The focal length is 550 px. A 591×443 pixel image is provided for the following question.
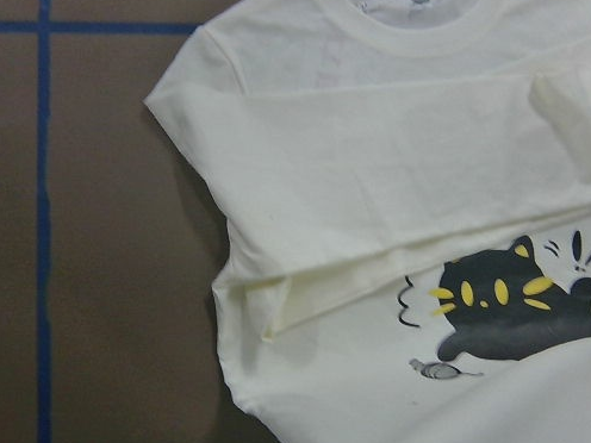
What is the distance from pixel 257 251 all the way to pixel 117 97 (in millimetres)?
173

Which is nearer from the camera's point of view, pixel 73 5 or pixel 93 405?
pixel 93 405

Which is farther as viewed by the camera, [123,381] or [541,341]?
[541,341]

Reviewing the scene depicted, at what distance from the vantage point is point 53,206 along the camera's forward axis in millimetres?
445

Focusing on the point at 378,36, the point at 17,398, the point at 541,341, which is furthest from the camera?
the point at 378,36

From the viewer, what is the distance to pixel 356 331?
44.8 centimetres

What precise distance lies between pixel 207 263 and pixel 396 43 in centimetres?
25.5

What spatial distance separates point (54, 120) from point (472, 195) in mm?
353

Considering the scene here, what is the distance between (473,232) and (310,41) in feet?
0.720

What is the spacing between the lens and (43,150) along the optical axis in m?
0.452

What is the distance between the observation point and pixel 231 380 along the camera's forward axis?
0.429 metres

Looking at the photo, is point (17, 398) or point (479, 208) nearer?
point (17, 398)

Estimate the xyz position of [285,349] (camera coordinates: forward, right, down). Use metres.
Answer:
(0.440, -0.008, 0.102)

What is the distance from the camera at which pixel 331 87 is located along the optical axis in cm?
48.4

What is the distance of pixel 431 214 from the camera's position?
47.0 centimetres

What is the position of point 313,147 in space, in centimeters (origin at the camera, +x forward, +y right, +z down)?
(47.3, 1.6, -6.3)

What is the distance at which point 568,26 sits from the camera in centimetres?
51.4

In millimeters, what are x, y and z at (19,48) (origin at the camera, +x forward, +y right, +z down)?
(464, -224, -141)

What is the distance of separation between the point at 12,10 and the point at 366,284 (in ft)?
1.209

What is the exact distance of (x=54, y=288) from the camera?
435 millimetres

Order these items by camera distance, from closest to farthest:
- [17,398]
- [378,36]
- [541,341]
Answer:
[17,398] → [541,341] → [378,36]

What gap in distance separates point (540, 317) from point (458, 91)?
0.691 ft

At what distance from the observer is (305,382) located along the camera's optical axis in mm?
434
